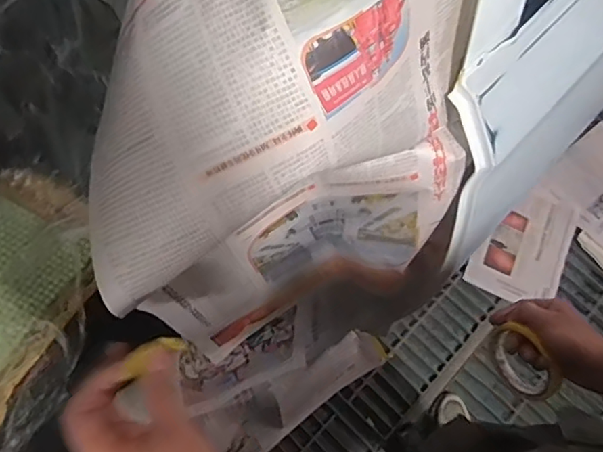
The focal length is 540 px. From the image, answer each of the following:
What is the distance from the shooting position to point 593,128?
68.16 inches

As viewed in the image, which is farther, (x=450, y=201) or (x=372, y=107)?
(x=450, y=201)

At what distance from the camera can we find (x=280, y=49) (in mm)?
331

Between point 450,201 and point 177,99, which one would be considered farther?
point 450,201

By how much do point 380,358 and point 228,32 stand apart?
1.012 m

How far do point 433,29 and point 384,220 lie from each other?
0.677 ft

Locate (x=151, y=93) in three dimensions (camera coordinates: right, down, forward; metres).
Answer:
(-0.100, -0.089, 0.361)

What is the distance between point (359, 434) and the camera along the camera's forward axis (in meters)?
1.434

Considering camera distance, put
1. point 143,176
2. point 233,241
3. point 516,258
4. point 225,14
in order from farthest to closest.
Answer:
point 516,258 → point 233,241 → point 143,176 → point 225,14

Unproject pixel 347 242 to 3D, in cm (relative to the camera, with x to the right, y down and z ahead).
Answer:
(5.1, 1.8, 59.9)

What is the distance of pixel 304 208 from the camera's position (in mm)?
538

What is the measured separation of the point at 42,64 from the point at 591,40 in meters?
0.722

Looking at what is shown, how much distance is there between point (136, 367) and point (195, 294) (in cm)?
19.3

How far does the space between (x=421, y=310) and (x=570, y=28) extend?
1030 mm

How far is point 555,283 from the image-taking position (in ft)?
5.255

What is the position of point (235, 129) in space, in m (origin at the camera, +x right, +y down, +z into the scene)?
(-0.043, -0.063, 0.350)

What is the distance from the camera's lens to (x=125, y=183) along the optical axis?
37.9 cm

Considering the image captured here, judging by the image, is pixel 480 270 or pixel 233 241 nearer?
pixel 233 241

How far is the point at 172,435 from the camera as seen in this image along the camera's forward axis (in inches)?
13.73

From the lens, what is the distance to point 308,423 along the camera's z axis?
1.443m

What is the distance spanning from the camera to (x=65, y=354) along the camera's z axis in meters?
0.810

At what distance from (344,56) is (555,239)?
1493 millimetres

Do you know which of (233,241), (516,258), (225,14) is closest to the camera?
(225,14)
